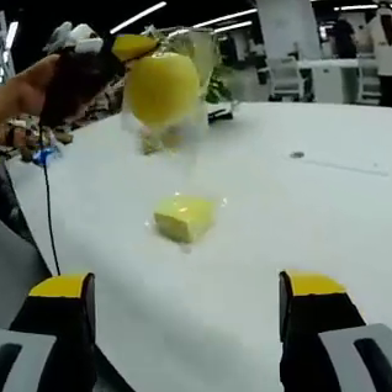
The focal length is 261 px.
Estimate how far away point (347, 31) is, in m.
3.539
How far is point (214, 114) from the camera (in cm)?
112.2
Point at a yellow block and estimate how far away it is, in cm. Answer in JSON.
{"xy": [184, 218], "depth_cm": 41.2}
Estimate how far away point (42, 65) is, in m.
0.279
